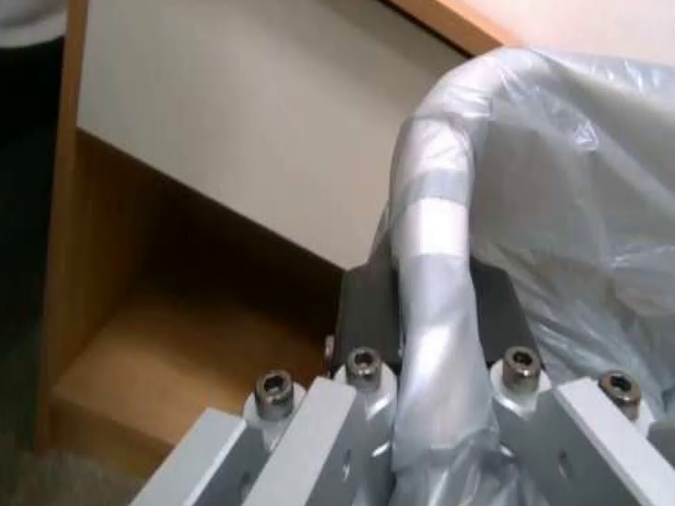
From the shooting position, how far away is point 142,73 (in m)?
0.313

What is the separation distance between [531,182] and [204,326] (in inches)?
19.30

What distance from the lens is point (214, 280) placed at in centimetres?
61.9

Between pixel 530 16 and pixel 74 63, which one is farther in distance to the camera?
pixel 530 16

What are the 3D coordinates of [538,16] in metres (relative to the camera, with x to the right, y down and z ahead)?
(0.267, -0.235, 0.568)

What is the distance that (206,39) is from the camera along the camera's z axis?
11.73 inches

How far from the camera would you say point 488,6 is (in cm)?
57.1

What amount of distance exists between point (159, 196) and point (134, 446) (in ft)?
0.698

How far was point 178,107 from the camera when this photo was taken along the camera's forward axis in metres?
0.318

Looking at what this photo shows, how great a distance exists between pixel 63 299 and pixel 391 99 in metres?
0.311

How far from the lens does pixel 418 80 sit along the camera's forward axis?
287 mm

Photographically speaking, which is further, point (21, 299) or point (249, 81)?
point (21, 299)

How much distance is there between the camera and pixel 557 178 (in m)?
0.126

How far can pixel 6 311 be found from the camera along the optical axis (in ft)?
1.787

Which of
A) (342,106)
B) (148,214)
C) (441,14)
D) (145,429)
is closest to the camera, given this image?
(441,14)

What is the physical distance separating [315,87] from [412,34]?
0.068m

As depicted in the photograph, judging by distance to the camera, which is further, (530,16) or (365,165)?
(530,16)

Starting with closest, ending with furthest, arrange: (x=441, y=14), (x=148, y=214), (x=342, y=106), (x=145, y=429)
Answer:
1. (x=441, y=14)
2. (x=342, y=106)
3. (x=145, y=429)
4. (x=148, y=214)

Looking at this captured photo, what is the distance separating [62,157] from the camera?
0.347m

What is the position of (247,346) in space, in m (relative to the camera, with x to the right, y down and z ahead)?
(-0.110, 0.087, 0.567)

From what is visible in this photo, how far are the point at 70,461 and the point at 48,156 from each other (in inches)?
10.69

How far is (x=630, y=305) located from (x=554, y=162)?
0.051 metres

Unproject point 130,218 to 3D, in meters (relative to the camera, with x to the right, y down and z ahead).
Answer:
(-0.215, -0.027, 0.488)
